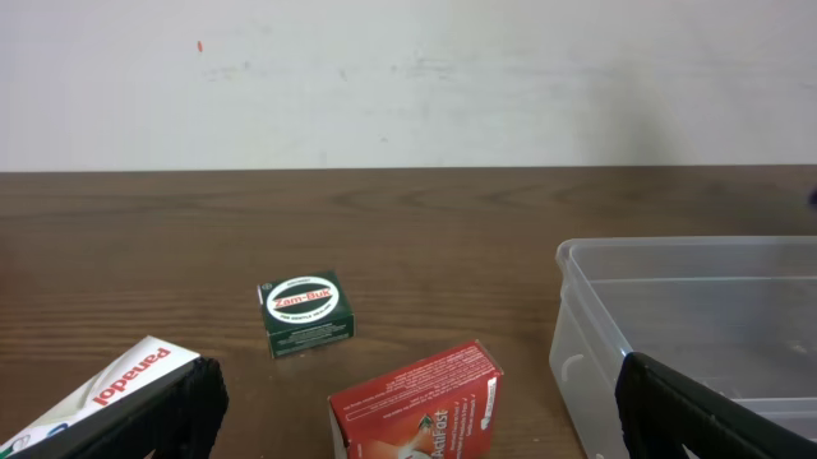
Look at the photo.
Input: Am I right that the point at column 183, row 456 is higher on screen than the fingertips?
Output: No.
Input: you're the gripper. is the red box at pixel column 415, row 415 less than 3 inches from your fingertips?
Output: no
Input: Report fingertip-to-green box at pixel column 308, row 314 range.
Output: The fingertips are 9 inches from the green box at pixel column 308, row 314.
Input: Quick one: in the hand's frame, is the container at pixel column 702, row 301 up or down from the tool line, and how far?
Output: The TCP, moving up or down in the gripper's frame to center on the container at pixel column 702, row 301, needs to go 4 inches down.
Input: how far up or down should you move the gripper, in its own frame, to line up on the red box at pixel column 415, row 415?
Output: In the end effector's frame, the vertical correction needed to align with the red box at pixel column 415, row 415 is 4 inches down.
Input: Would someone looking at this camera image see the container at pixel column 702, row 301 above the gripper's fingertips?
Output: Yes.
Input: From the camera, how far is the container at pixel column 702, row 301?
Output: The camera is 12 inches from the container at pixel column 702, row 301.
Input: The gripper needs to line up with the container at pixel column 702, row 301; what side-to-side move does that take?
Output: Roughly 8 inches to the right.
